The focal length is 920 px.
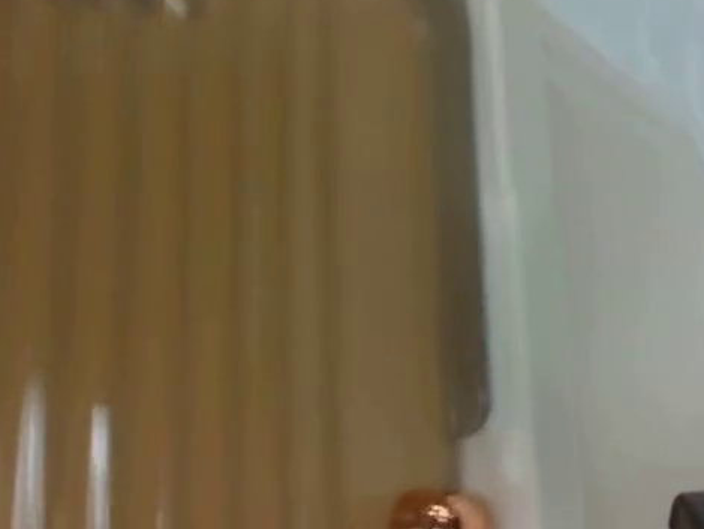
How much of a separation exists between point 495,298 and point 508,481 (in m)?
0.03

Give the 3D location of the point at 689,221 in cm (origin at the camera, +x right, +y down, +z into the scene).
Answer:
(9.6, -1.2, 25.9)

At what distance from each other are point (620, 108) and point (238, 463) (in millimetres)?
186

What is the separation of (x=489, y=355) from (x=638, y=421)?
2.76 inches

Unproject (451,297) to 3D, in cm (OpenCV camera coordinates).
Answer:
(1.8, 0.6, 16.3)

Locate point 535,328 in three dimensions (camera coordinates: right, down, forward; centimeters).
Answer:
(3.5, 1.2, 17.5)

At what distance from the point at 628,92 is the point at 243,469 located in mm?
190

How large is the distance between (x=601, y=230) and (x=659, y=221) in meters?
0.04

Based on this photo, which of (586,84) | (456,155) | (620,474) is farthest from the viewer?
(586,84)

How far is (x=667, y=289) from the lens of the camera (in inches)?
9.66

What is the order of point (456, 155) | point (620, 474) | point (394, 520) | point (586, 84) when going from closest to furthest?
point (394, 520) → point (456, 155) → point (620, 474) → point (586, 84)

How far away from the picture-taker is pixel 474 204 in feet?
0.56

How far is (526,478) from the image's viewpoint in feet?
0.51

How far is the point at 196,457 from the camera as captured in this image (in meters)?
0.15

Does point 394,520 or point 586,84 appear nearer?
point 394,520

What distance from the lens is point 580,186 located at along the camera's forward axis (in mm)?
224

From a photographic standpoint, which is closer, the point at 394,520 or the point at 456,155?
the point at 394,520

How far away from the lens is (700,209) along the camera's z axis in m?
0.26

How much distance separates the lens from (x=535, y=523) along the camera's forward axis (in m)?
0.15

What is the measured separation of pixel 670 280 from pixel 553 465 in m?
0.11

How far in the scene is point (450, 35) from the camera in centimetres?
18.0

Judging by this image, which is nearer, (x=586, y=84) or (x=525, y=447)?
(x=525, y=447)

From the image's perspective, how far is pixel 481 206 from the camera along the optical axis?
0.17 m
